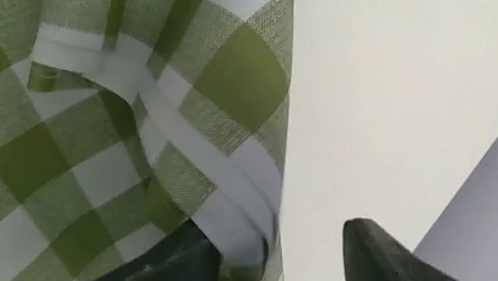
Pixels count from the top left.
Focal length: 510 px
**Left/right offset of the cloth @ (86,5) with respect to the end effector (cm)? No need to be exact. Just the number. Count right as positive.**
-6

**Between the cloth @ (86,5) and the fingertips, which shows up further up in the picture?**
The cloth @ (86,5).

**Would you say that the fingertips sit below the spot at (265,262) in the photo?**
No.

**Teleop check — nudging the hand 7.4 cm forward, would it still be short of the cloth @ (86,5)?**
No.

